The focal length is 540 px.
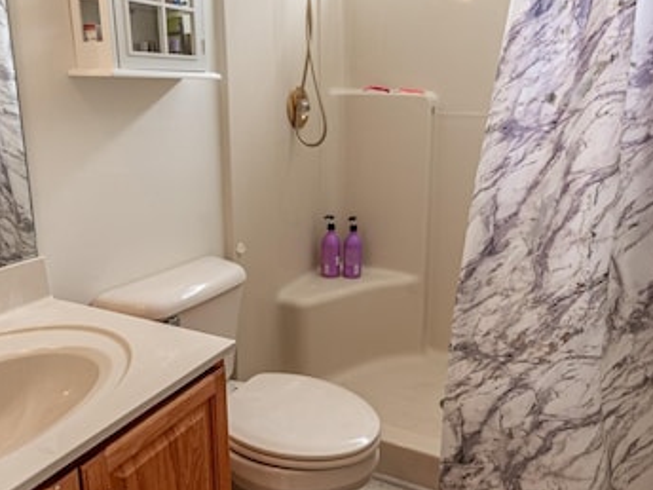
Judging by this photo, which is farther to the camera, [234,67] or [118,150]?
[234,67]

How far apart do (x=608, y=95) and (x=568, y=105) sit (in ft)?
0.32

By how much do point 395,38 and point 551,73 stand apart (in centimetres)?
121

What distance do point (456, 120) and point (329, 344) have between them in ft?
3.65

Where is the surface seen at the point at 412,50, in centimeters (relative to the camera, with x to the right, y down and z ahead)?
(39, -87, 232)

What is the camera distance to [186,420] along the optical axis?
3.30ft

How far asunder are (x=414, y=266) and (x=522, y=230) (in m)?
1.14

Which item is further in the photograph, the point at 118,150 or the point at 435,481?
the point at 435,481

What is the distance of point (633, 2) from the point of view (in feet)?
3.64

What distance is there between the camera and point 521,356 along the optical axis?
4.61ft

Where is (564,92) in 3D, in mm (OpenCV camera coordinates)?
(582, -373, 1246)

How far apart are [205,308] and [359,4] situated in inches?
63.0

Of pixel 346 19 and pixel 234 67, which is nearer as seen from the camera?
pixel 234 67

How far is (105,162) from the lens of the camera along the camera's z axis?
1351mm

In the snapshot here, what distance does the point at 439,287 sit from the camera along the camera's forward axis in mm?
2503

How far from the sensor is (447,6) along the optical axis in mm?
2191

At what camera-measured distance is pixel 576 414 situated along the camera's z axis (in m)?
1.34

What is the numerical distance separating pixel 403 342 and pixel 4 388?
1.74 meters

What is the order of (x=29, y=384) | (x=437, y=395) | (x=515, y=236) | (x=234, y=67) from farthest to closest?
(x=437, y=395) > (x=234, y=67) > (x=515, y=236) > (x=29, y=384)

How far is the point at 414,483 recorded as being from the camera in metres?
1.90

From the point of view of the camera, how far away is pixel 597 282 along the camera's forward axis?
126cm

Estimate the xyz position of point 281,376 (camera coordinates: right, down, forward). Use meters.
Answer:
(-0.13, 0.40, 1.69)

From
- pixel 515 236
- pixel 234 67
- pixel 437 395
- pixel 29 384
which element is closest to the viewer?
pixel 29 384
